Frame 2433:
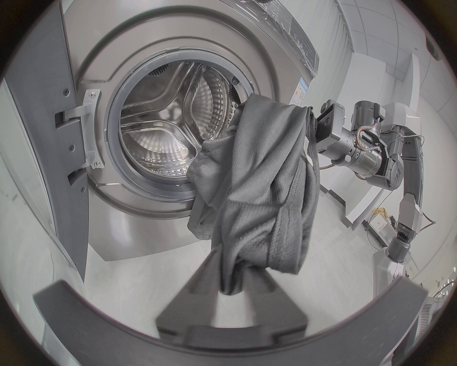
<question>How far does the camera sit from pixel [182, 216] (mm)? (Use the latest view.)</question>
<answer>345 mm</answer>
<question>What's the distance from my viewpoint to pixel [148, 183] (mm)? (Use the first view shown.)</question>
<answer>250 mm</answer>
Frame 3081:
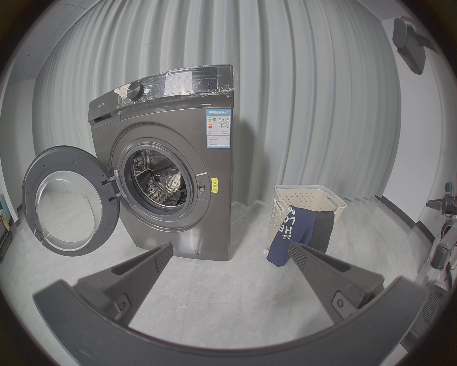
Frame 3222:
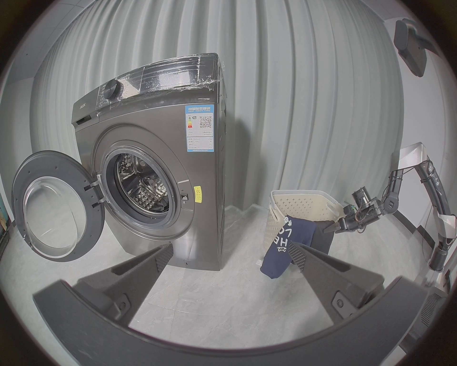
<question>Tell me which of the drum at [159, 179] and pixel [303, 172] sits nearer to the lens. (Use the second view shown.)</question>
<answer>the drum at [159, 179]</answer>
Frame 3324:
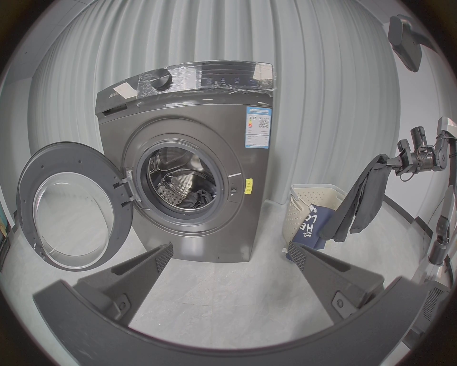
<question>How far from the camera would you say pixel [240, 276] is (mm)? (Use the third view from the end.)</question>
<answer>538 mm</answer>
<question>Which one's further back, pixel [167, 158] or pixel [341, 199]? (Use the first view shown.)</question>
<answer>pixel [341, 199]</answer>
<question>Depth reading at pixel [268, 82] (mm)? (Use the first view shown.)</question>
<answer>224 mm</answer>
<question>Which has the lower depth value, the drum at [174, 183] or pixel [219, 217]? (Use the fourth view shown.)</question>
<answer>pixel [219, 217]</answer>
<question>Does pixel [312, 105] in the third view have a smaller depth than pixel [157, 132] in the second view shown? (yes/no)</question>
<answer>no</answer>
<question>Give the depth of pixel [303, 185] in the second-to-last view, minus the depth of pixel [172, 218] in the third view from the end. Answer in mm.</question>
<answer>497 mm</answer>
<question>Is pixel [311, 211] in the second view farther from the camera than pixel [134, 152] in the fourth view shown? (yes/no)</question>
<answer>yes</answer>
